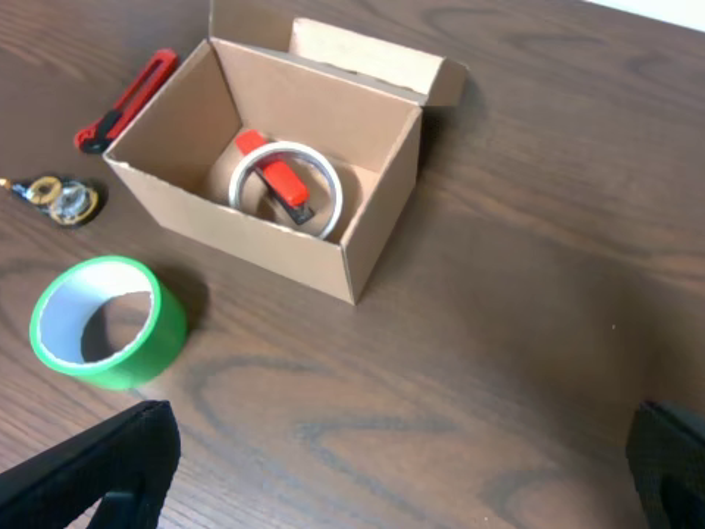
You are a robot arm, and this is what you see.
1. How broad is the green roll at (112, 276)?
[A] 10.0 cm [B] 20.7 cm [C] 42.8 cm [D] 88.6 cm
[A]
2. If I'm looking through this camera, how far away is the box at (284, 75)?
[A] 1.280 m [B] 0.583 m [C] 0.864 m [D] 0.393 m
[D]
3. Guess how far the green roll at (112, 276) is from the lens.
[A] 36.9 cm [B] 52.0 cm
[A]
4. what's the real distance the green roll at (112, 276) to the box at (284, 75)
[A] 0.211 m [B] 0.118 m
[A]
